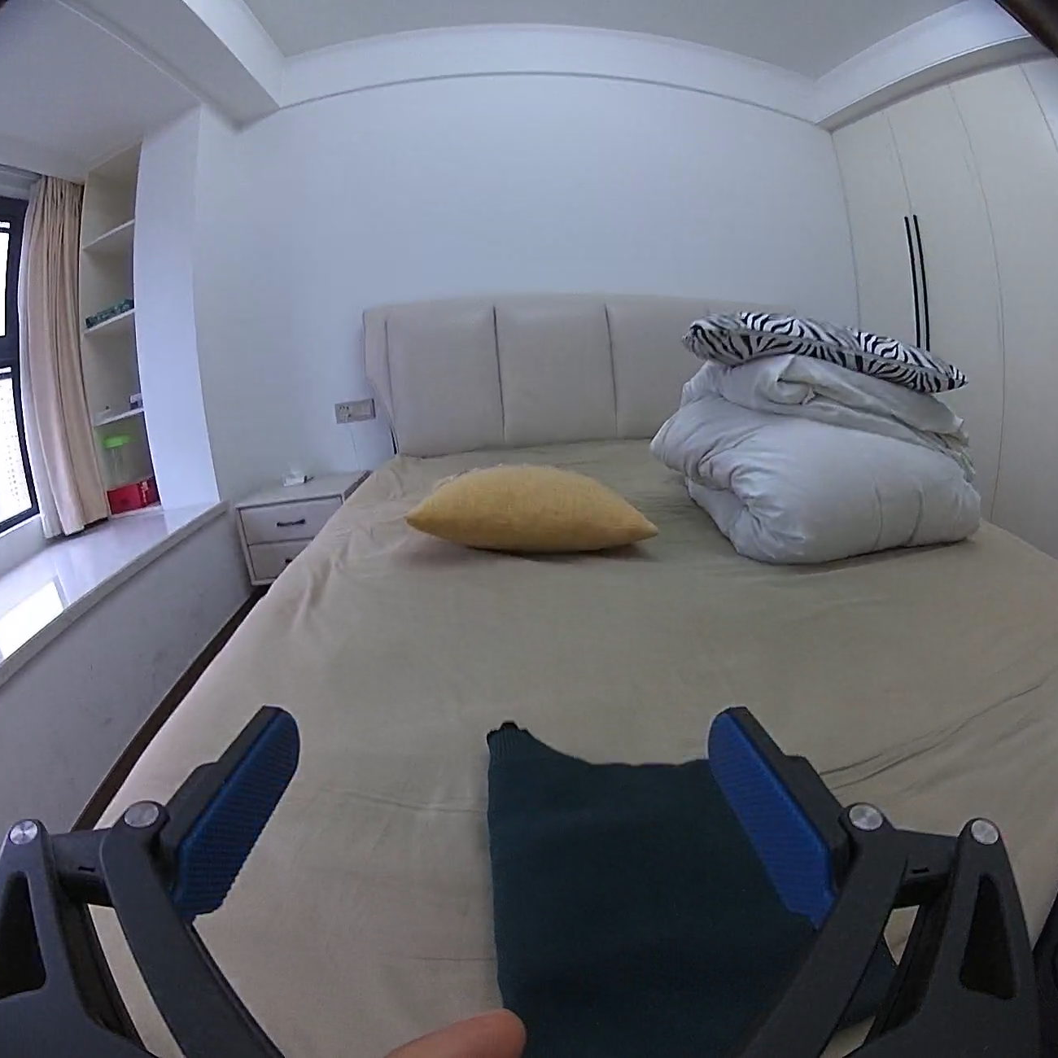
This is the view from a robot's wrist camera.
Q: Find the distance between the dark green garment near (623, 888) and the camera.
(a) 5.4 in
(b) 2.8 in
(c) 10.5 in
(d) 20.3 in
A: c
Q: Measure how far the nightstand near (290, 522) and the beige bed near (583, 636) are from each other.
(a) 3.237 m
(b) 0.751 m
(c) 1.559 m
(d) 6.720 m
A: c
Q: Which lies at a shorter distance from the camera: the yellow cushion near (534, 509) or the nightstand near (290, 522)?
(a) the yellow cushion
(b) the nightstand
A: a
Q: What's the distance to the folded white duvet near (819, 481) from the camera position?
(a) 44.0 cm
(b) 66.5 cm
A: b
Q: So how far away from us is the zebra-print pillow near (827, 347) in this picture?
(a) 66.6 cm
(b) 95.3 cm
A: a
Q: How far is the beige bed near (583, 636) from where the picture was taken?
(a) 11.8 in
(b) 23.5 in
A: b
